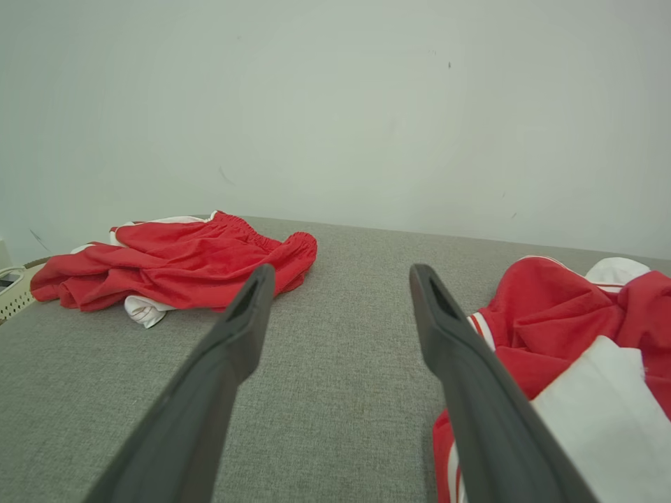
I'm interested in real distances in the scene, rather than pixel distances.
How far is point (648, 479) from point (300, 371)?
0.192 m

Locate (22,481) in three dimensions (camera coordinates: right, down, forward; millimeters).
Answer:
(-172, 127, 177)

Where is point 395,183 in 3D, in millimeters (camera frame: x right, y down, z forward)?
(108, -125, 625)

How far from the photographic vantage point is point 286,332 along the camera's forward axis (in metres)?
0.273

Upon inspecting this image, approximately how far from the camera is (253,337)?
0.282 ft

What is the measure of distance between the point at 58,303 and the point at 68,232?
52.1cm

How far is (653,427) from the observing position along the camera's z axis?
15.1cm

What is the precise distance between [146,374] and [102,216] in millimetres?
597

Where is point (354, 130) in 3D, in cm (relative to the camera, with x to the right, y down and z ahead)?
(3.1, -21.2, 59.2)

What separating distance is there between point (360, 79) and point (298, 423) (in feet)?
1.735

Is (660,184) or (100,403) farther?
(660,184)

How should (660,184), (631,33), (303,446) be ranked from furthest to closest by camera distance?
(660,184)
(631,33)
(303,446)

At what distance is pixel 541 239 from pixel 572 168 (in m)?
0.140

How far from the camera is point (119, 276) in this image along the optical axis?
27.4 cm

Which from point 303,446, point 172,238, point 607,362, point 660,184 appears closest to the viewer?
point 607,362

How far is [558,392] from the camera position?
17.3 cm

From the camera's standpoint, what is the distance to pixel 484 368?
7.0cm

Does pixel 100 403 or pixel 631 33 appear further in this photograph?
pixel 631 33

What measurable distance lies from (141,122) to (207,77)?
15.4 cm

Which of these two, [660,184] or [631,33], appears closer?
[631,33]

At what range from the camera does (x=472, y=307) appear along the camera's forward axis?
313 millimetres

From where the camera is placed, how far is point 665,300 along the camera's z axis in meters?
0.259

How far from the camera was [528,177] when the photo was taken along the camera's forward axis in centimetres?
60.6
